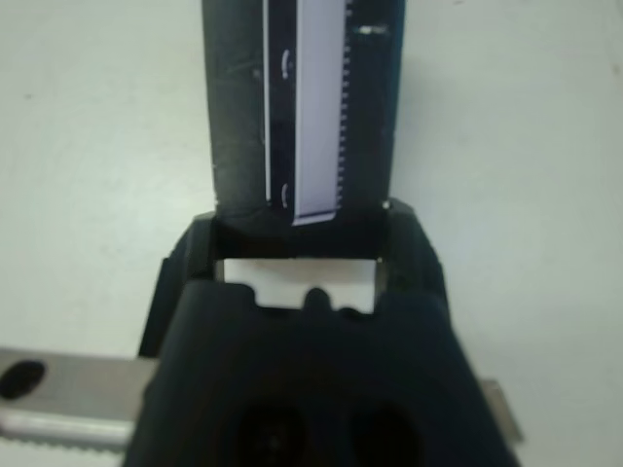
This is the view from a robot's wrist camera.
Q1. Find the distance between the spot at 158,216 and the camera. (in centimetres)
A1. about 15 centimetres

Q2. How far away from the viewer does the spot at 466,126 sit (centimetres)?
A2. about 14 centimetres

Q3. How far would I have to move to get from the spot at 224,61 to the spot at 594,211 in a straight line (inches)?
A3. about 7 inches

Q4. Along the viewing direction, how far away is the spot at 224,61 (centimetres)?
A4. about 8 centimetres

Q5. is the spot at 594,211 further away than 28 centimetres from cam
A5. nope

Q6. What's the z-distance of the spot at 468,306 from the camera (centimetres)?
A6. about 13 centimetres

